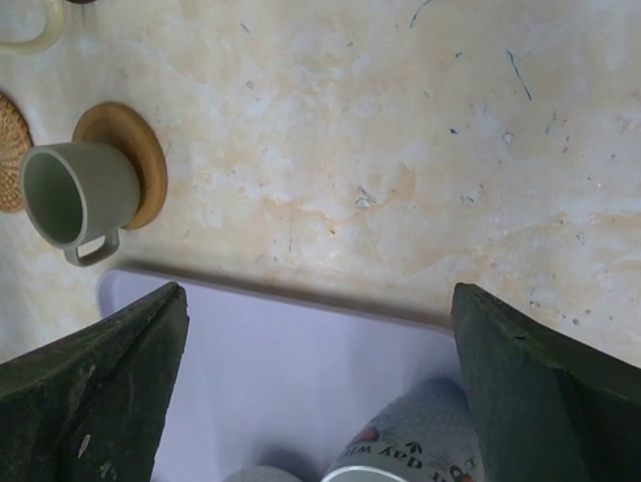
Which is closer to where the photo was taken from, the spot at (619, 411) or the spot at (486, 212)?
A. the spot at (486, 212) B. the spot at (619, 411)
B.
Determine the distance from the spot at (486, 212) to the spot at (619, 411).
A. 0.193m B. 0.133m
A.
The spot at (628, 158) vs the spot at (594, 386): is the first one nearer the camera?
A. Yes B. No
B.
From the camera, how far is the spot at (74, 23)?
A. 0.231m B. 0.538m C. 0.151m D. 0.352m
D.
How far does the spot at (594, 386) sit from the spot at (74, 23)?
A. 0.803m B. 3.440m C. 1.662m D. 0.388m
D.
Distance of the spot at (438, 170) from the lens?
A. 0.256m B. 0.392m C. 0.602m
A.
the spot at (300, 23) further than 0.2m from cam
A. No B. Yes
B.
